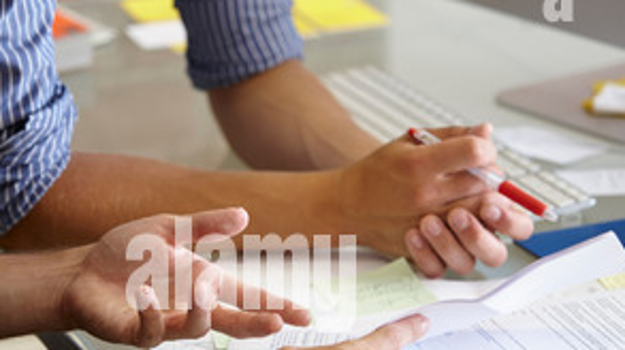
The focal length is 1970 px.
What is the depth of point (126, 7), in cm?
192.5
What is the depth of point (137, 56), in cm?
178.5
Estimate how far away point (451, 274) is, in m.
1.353
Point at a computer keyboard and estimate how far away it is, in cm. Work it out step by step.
Pixel: (423, 112)
Opposite edges: (325, 75), (591, 205)
Size in pixels = √((591 - 325)² + (205 - 75)²) = 296 px
Real size ≈ 24.0 cm
Depth = focal length · real size / size in pixels = 1970 · 24.0 / 296 = 159.7 cm
